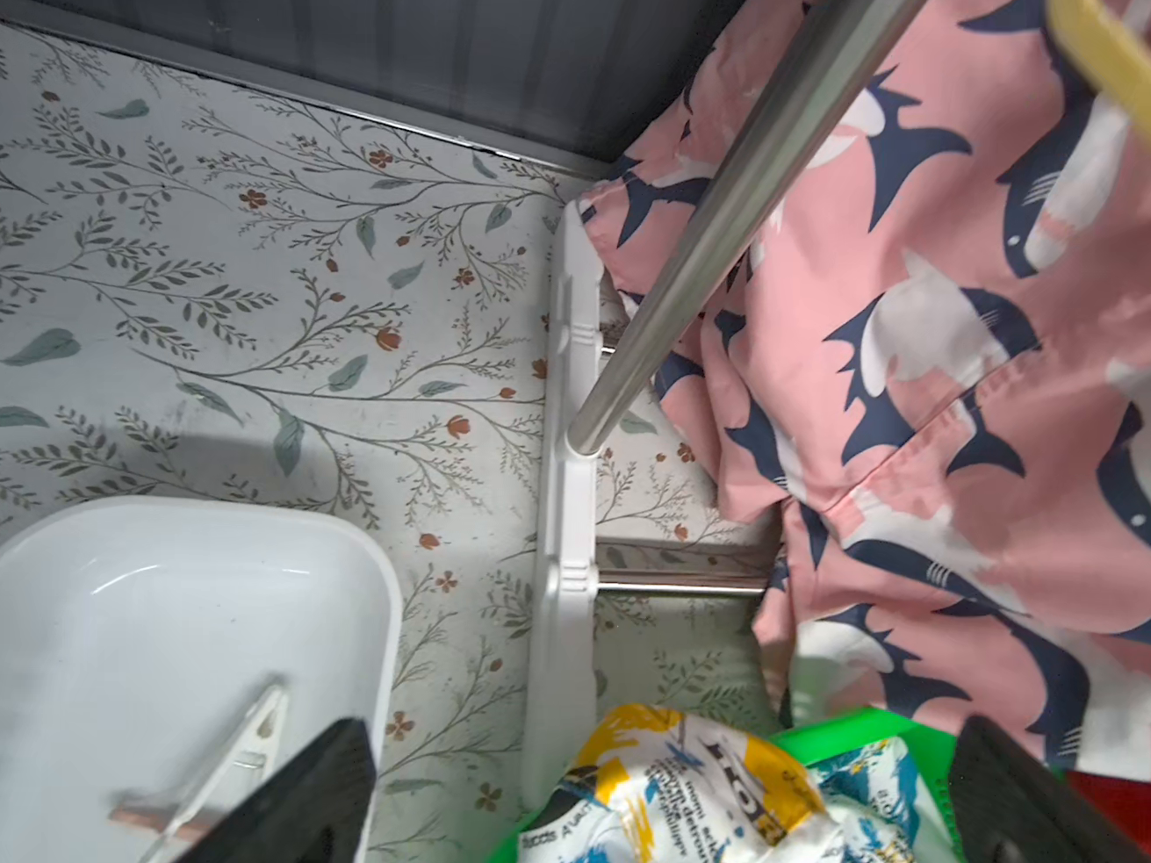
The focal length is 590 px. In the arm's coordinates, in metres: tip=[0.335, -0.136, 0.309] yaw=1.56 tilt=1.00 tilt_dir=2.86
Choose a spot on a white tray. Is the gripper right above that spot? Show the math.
White tray: at (124, 627)
Going straight down, the gripper lands at: (459, 741)
Gap right in the image: about -0.168 m
Gap up in the image: about 0.046 m
Image right, in the arm's axes = (cos(yaw), sin(yaw)) = (cos(1.56), sin(1.56)) = (0.011, 1.000)
Image up, in the arm's axes = (-sin(yaw), cos(yaw)) = (-1.000, 0.011)
Move = gap right * image right + gap up * image up = -0.168 * (0.011, 1.000) + 0.046 * (-1.000, 0.011) = (-0.048, -0.167) m
Target = tip + move = (0.335, -0.136) + (-0.048, -0.167) = (0.287, -0.303) m
Distance to move = sqrt((-0.048)^2 + (-0.167)^2) = 0.174 m
Lined up (within 0.02 m)? 0.174 >= 0.02, so no
